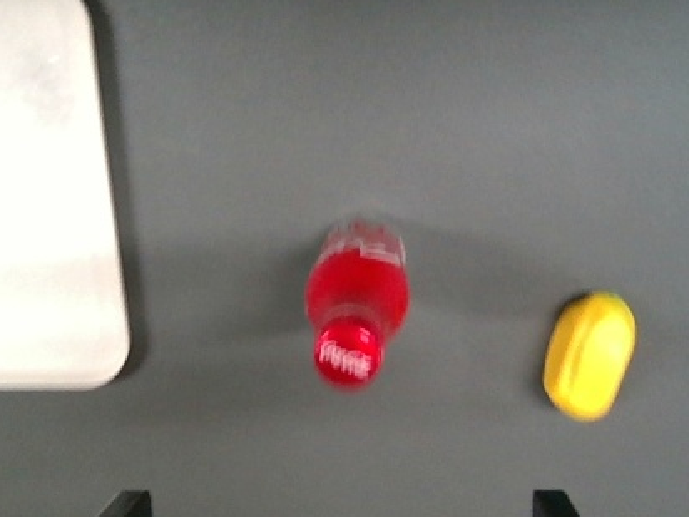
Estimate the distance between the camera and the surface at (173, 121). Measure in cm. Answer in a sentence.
The scene depth at the surface at (173, 121) is 40.8 centimetres.
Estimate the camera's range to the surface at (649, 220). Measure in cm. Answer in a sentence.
Relative to the camera, the surface at (649, 220) sits at a depth of 40.4 centimetres.
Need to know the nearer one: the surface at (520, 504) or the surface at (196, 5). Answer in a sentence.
Between the surface at (196, 5) and the surface at (520, 504), the nearer to the camera turns out to be the surface at (196, 5).
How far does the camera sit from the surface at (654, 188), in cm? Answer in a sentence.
Along the camera's viewing axis, the surface at (654, 188) is 39.9 centimetres out.
